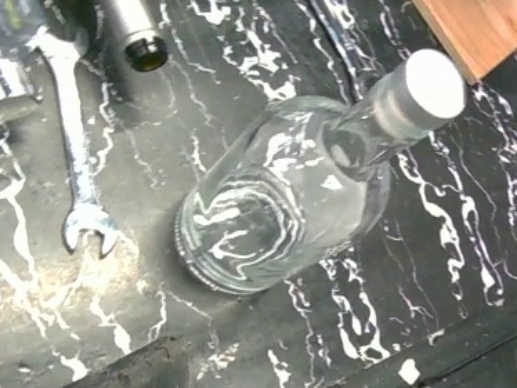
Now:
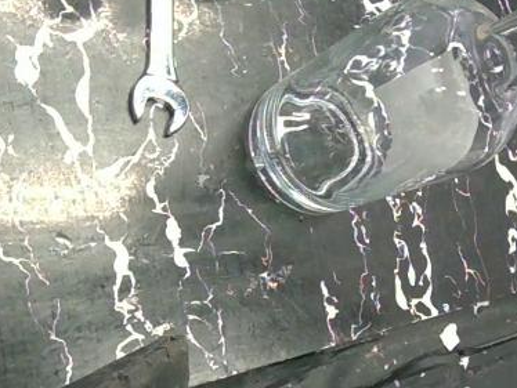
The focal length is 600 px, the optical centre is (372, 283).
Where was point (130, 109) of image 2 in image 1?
[65, 243]
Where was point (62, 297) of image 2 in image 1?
out of view
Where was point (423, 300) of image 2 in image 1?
[372, 345]
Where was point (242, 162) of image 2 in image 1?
[175, 263]
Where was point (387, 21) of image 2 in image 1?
[256, 131]
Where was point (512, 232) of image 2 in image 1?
[452, 262]
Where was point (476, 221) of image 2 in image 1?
[413, 261]
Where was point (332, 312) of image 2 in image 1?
[284, 376]
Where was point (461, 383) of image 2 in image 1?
out of view
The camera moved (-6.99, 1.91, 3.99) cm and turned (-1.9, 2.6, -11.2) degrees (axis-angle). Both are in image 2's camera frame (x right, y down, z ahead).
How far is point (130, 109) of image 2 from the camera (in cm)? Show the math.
Same point in image 1: (65, 243)
Lens distortion: small
With the camera's turn undone = (65, 243) rotated by (1.9, -2.6, 11.2) degrees = (45, 158)
Disparity in x = 45 - 130 = -85 px
Pixels from centre = 45 - 372 = -327 px
Depth = (focal length * move right - pixels from centre * move ahead) / disparity = (600 * (-6.99) - (-327) * 3.99) / (-85) = (-4194 - (-1304.73)) / (-85) = -2889.27 / (-85) = 34.0 cm
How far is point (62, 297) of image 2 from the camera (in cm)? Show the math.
Same point in image 1: out of view, so can't triangulate
Depth by eye ~ 30.7 cm
